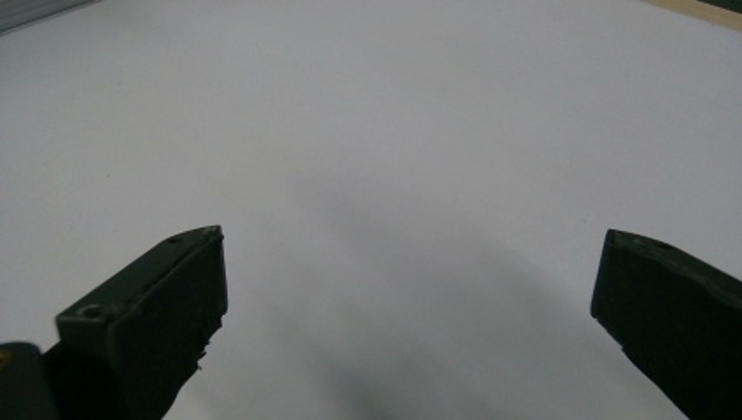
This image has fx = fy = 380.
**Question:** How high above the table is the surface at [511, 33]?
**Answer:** 0.0 cm

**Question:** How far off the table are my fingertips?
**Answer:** 4.5 cm

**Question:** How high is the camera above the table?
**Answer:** 14.2 cm

